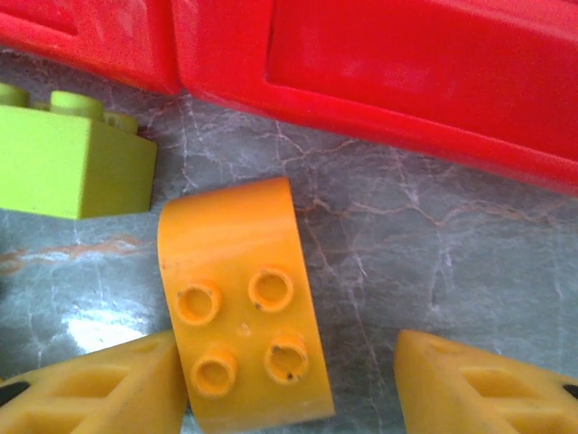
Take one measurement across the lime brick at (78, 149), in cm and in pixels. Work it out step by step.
Physical size ≈ 2.4 cm
Endpoints: (78, 96), (78, 219)
Size in pixels = 219 − 96 = 123 px
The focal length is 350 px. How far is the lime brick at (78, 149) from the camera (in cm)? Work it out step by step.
Depth = focal length × physical size / size in pixels = 350 × 2.4 / 123 = 6.8 cm
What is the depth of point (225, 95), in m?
0.06
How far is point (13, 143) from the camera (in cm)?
6.4
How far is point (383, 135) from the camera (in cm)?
6.4
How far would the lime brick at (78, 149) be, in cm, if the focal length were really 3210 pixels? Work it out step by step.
Depth = focal length × physical size / size in pixels = 3210 × 2.4 / 123 = 62.6 cm
